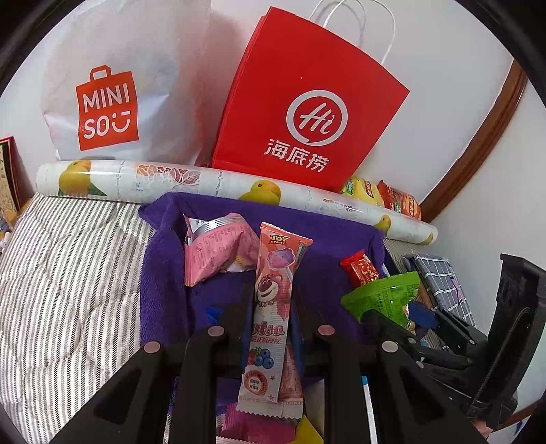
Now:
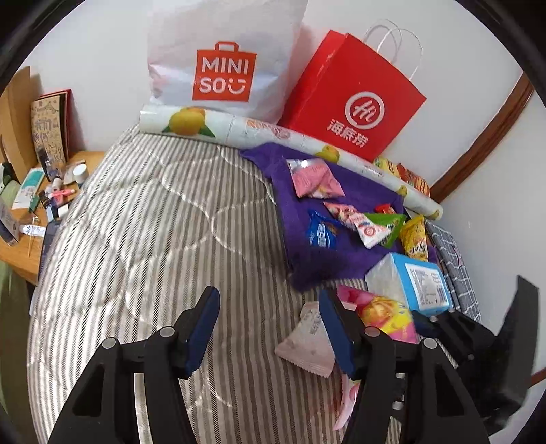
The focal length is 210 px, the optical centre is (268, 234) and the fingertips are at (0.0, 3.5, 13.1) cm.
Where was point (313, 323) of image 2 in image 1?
out of view
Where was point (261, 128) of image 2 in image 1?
[156, 174]
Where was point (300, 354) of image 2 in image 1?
out of view
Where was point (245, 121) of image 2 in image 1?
[135, 169]
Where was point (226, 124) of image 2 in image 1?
[113, 177]
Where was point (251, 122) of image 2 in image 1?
[143, 168]
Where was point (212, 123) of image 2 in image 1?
[98, 178]
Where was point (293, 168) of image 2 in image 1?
[194, 232]
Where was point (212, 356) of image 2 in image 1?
out of view
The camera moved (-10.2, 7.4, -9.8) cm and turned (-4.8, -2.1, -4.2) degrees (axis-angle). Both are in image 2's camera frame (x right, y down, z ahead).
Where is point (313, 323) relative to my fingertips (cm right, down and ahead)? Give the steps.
Match in image 1: out of view, so can't triangulate
Depth by eye ≈ 17.6 cm
Right of the camera ≈ 4.0 cm
Down from the camera ≈ 8.0 cm
From the fingertips = (right, down, depth) - fingertips = (4.0, 8.0, 17.6) - (0.0, 3.5, 13.1) = (4.0, 4.5, 4.5) cm
Between the fingers? no
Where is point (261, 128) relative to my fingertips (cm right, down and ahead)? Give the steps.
Match in image 1: (156, 174)
Lens distortion: too large to triangulate
Depth by eye ≈ 30.1 cm
Right of the camera ≈ -1.2 cm
Down from the camera ≈ -16.8 cm
From the fingertips = (right, down, depth) - fingertips = (-1.2, -16.8, 30.1) - (0.0, 3.5, 13.1) = (-1.2, -20.3, 17.0) cm
Between the fingers? no
